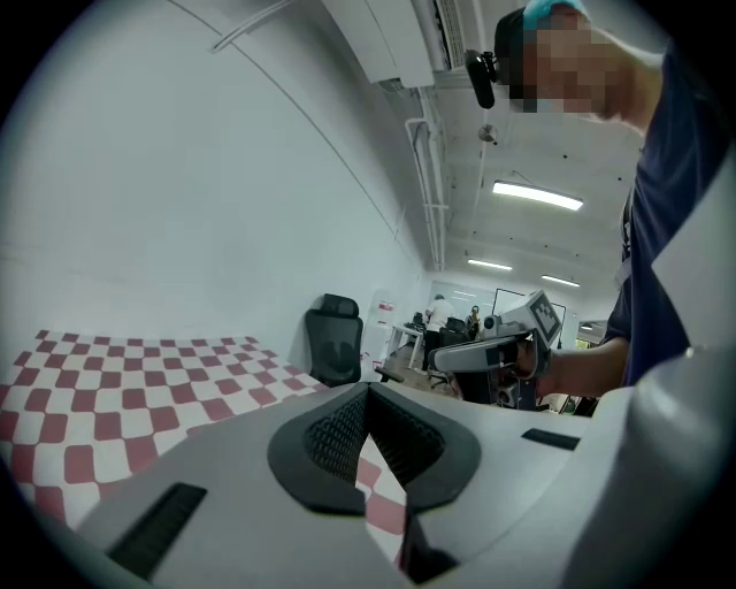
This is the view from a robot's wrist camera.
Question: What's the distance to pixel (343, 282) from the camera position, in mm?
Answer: ~1413 millimeters

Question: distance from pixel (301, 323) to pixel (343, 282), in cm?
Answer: ~48.1 centimeters

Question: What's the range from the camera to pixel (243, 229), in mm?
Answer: ~654 millimeters

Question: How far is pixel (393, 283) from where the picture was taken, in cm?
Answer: ~240.4 centimeters

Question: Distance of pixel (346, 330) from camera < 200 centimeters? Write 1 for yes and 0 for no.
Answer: 1

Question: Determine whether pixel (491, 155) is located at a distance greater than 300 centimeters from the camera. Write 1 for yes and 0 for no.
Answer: 0

